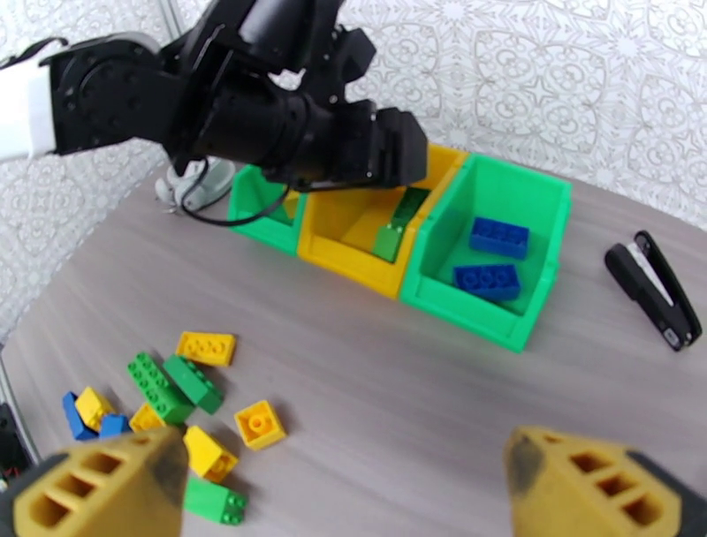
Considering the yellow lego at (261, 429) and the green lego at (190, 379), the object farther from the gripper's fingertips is the green lego.
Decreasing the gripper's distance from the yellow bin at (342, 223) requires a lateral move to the left.
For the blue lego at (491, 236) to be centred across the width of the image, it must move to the left.
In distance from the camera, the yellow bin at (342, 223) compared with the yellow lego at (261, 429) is farther.
